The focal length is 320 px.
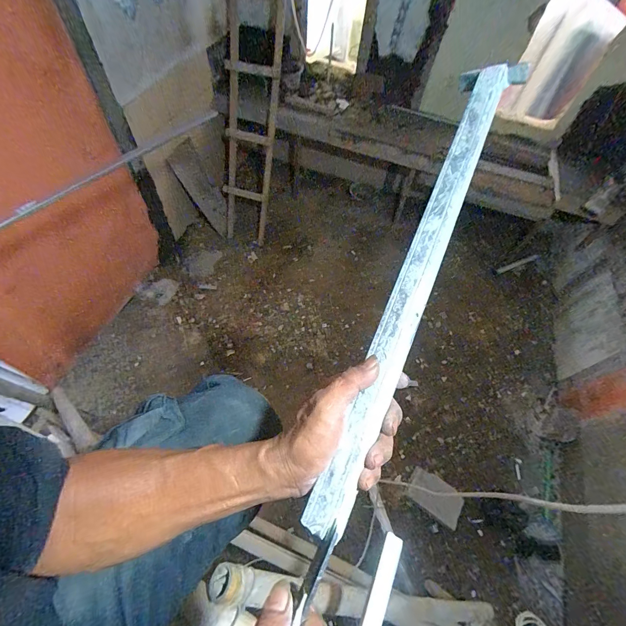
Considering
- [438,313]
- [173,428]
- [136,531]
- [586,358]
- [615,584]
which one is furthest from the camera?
[438,313]

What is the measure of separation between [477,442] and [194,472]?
2380 millimetres

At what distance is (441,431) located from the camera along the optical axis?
7.269ft

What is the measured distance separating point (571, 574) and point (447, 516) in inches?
24.86

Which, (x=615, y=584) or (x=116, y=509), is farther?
(x=615, y=584)

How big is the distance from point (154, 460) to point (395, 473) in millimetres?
2207

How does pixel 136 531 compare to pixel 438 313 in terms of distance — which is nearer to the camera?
pixel 136 531

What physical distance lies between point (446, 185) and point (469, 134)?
7.7cm

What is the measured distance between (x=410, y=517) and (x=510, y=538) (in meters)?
0.54

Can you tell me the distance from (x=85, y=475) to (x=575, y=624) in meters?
2.42

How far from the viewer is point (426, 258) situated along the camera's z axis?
0.32m

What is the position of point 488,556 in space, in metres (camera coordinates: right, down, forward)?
(0.996, 1.379, 1.841)

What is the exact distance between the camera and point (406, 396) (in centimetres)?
236.3

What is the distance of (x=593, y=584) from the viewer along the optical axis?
5.375ft

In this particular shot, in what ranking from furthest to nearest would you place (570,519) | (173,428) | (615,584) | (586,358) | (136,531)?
(586,358), (570,519), (615,584), (173,428), (136,531)

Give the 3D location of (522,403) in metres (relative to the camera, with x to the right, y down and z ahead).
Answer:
(1.523, 0.658, 2.360)

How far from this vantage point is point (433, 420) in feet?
7.46

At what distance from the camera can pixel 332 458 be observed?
266 millimetres

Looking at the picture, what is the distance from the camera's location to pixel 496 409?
7.586 feet

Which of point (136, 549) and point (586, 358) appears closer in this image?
point (136, 549)

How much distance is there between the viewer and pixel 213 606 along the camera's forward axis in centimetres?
50.5

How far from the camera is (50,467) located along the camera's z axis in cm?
27.5

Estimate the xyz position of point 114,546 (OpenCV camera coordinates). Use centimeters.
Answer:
(-15.9, 18.7, 26.0)
